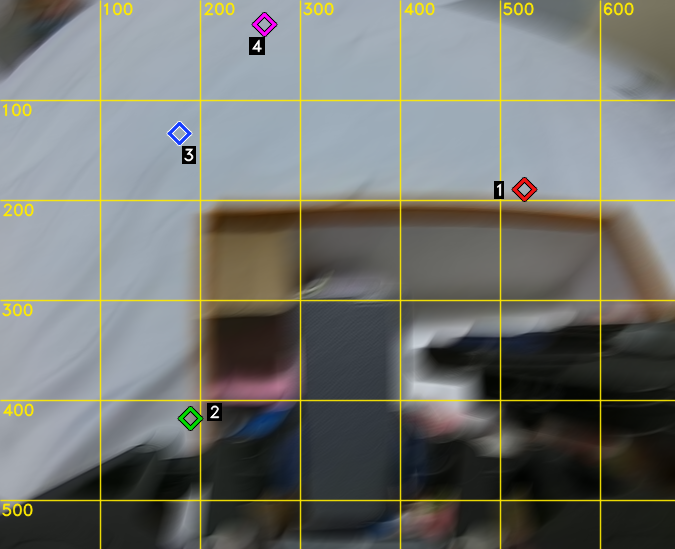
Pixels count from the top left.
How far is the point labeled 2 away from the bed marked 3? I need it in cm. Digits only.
28.7

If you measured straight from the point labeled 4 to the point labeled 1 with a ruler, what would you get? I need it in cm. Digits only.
47.4

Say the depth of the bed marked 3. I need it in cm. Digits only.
39.2

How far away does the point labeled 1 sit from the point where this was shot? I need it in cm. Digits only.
41.5

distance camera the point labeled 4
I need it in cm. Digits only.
59.2

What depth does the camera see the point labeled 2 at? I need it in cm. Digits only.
23.0

